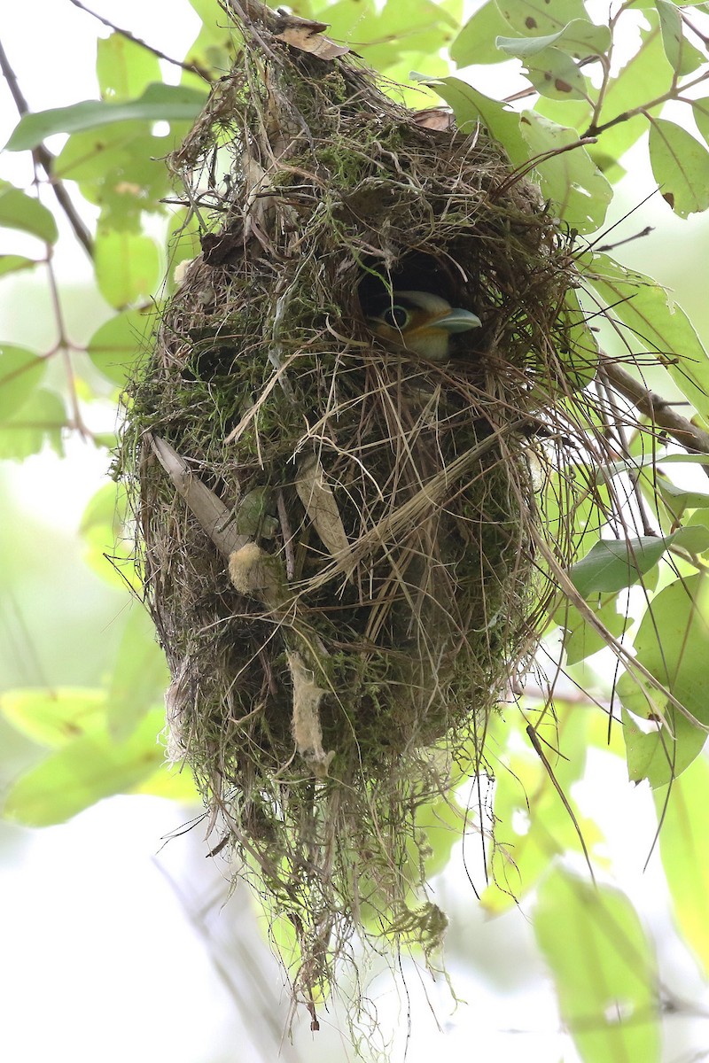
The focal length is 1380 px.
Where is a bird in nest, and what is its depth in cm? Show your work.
Position in the image: (419, 322)
Edge pixels: (367, 314), (479, 326)
Size in pixels = √((479 - 367)² + (326 - 314)²) = 113 px
Real size ≈ 3.3 cm
Depth = focal length · real size / size in pixels = 1380 · 3.3 / 113 = 40.3 cm
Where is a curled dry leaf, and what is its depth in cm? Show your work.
Position in the image: (321, 506)
Edge pixels: (304, 461), (340, 553)
Size in pixels = √((340 - 304)² + (553 - 461)²) = 99 px
Real size ≈ 2.6 cm
Depth = focal length · real size / size in pixels = 1380 · 2.6 / 99 = 36.2 cm
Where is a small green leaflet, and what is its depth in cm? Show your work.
Position in the image: (566, 172)
Edge pixels: (529, 111), (598, 228)
Size in pixels = √((598 - 529)² + (228 - 111)²) = 136 px
Real size ≈ 3.7 cm
Depth = focal length · real size / size in pixels = 1380 · 3.7 / 136 = 37.5 cm
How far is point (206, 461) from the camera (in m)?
0.38
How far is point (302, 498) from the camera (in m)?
0.36
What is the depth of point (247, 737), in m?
0.37
